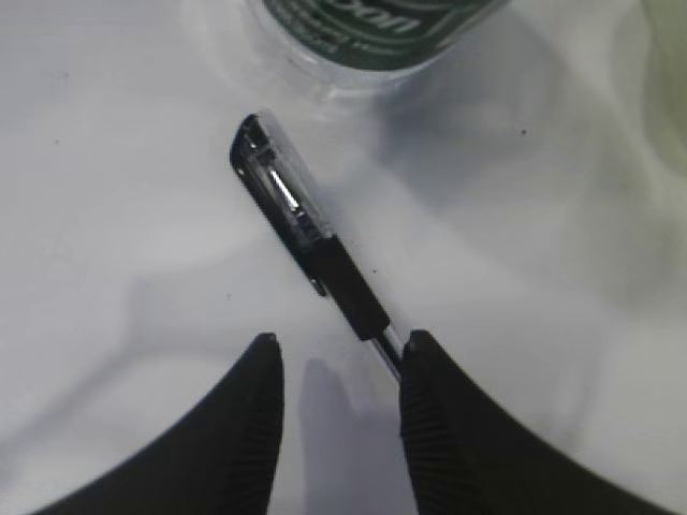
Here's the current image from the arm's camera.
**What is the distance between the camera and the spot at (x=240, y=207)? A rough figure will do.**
The depth is 6 in.

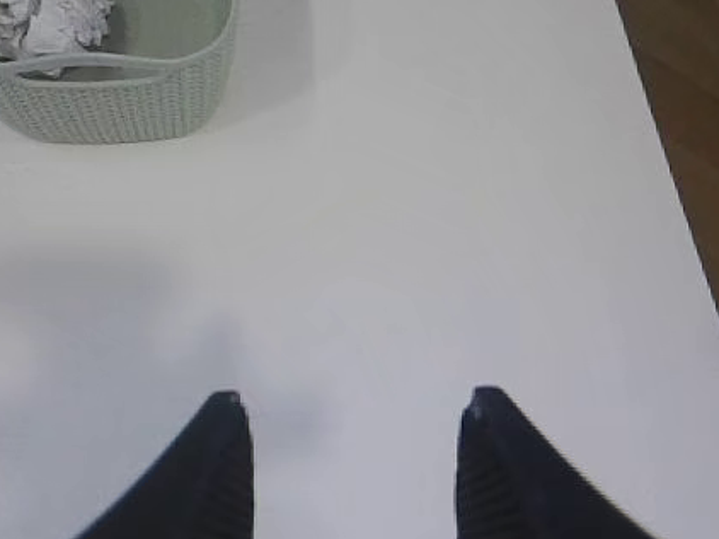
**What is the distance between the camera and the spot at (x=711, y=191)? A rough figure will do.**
The depth is 53 in.

